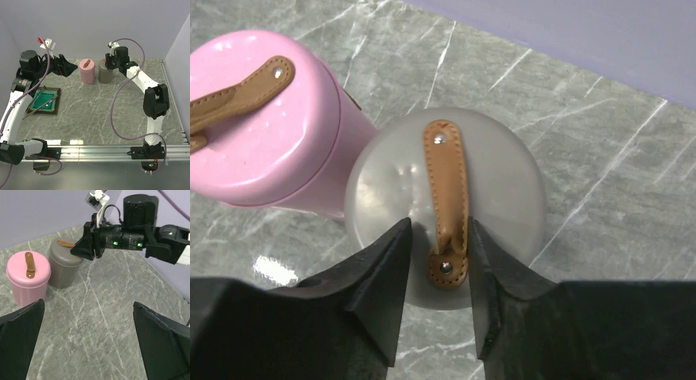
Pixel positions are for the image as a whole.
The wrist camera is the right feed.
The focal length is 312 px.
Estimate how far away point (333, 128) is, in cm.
18.3
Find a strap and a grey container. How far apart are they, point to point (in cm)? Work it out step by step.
Strap: pixel (448, 190), depth ≈ 14.6 cm
Grey container: pixel (506, 182), depth ≈ 15.5 cm
Gap in the image plane ≈ 2.9 cm
Depth gap = 15.5 − 14.6 = 0.9 cm
Straight-line distance = √(gap in the image plane² + depth gap²) = √(2.9² + 0.9²) = 3.0 cm
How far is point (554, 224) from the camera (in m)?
0.307
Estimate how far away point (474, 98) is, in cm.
33.7
